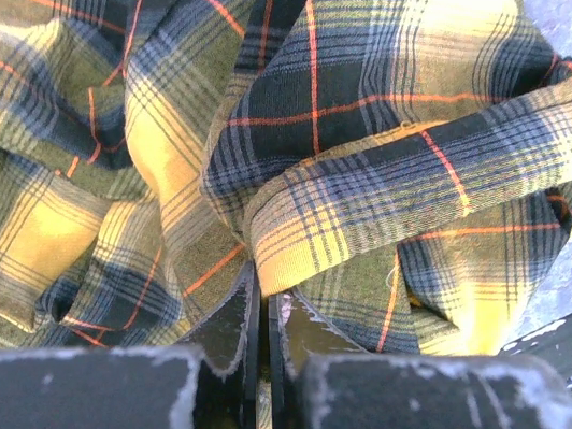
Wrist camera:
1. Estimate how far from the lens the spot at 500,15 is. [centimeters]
15.7
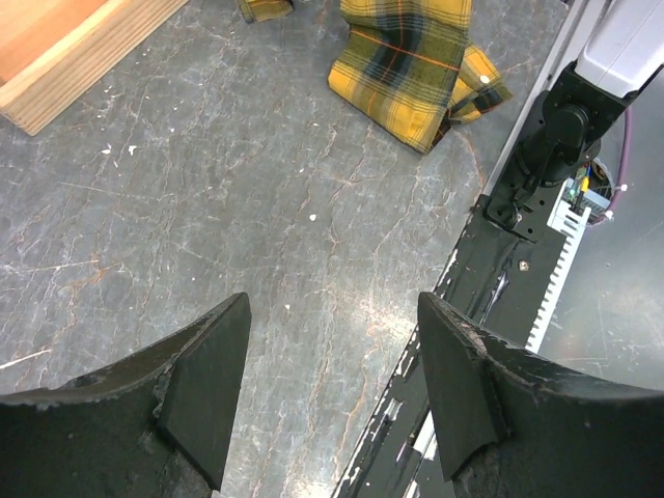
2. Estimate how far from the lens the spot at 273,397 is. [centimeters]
38.1
